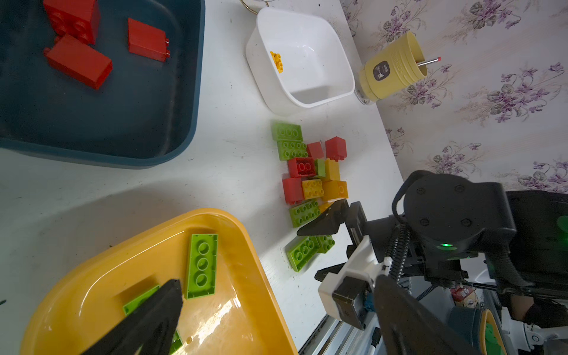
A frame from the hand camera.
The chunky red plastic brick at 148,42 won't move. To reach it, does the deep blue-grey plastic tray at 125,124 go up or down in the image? up
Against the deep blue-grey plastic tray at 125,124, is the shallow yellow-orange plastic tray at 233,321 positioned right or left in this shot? right
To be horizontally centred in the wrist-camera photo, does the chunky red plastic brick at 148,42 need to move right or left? right
